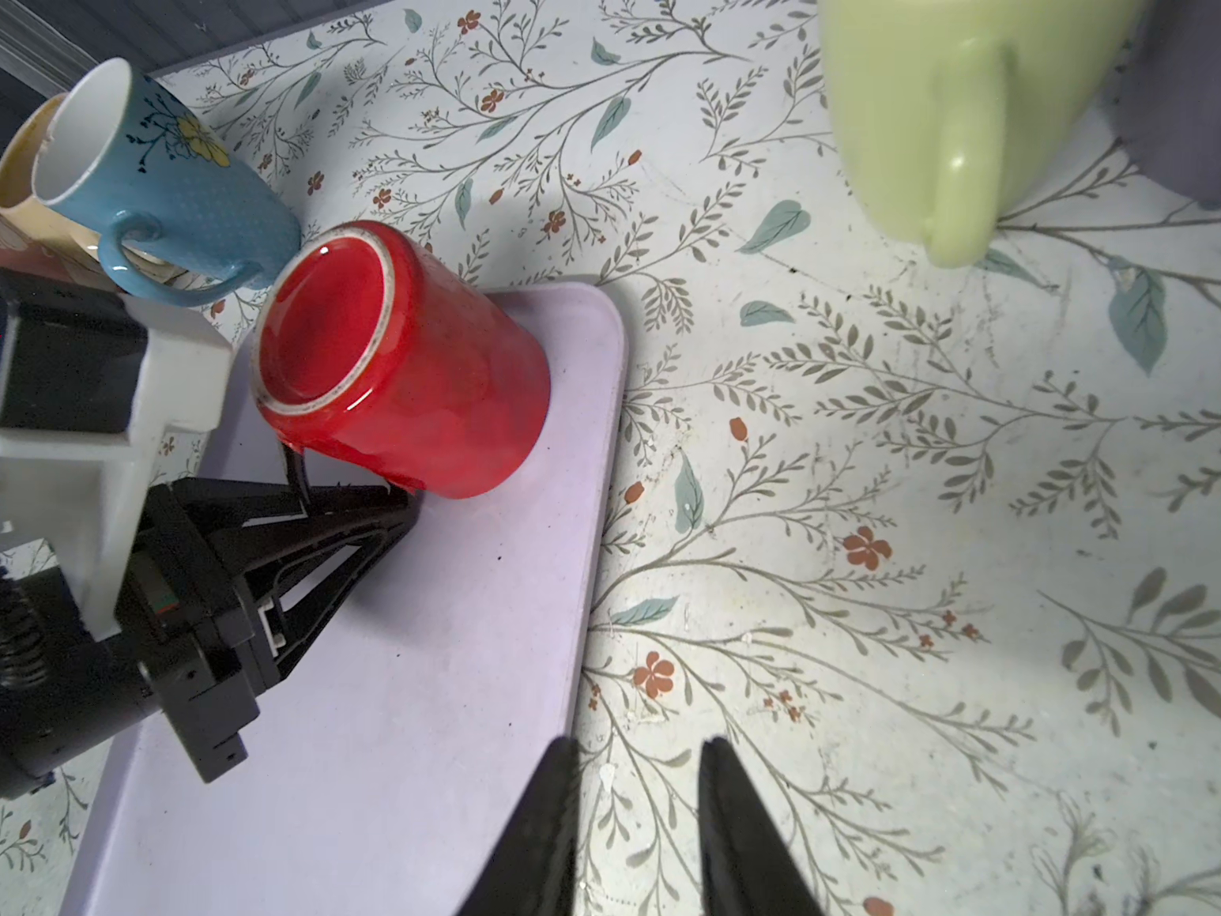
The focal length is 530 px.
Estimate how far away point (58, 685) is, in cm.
15.8
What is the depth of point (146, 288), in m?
0.273
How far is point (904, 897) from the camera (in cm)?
16.1
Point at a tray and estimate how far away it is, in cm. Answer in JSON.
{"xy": [332, 844], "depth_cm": 23.4}
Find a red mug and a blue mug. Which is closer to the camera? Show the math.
Red mug: pixel (401, 380), depth ≈ 18.2 cm
Blue mug: pixel (137, 172), depth ≈ 26.9 cm
Depths: 18.2 < 26.9
Answer: red mug
